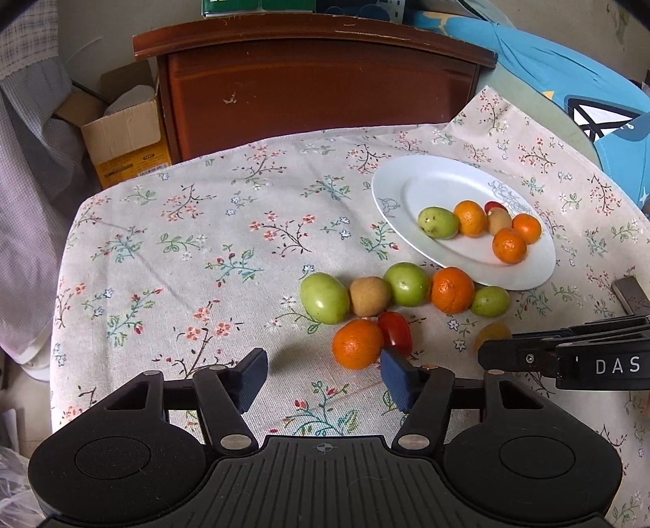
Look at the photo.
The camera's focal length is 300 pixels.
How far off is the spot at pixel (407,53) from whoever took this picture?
About 0.303 meters.
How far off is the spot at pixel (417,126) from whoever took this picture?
About 0.402 meters.
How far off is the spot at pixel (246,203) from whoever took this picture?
About 0.270 meters.
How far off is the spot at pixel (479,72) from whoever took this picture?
About 0.375 meters.
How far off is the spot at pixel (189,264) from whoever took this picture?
About 0.218 meters.
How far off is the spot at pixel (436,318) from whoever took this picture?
About 0.204 meters.
